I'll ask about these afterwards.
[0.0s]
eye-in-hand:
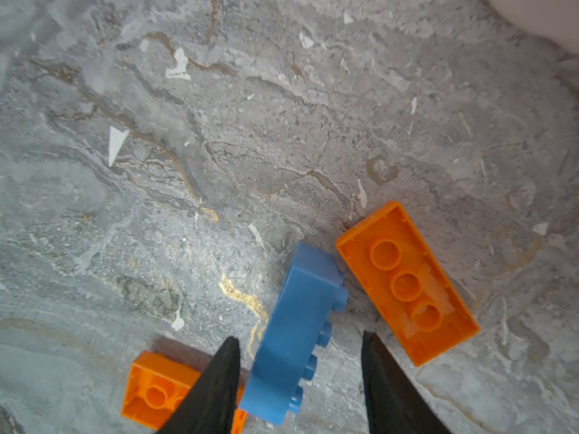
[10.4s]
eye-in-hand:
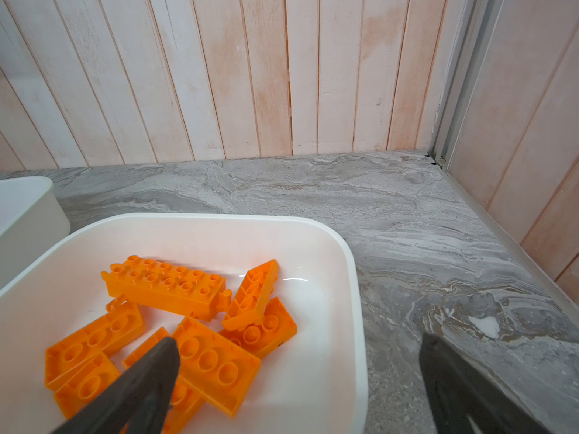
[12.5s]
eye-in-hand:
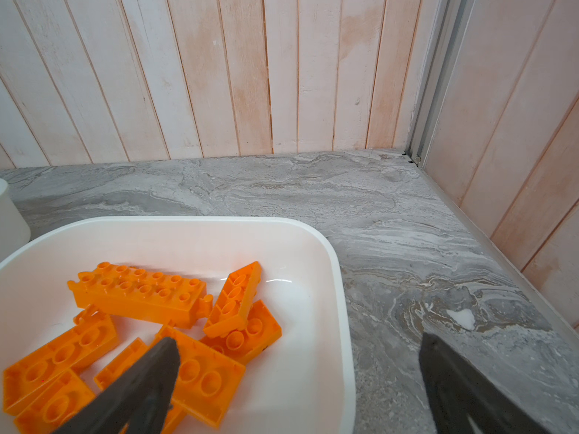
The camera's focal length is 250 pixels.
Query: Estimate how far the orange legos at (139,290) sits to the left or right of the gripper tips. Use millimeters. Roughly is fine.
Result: left 122mm
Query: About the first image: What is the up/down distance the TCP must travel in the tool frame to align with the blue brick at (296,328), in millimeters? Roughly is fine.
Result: up 5mm
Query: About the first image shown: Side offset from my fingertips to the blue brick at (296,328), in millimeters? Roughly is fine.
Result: right 1mm
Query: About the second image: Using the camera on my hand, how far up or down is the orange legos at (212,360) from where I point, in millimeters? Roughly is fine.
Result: down 75mm
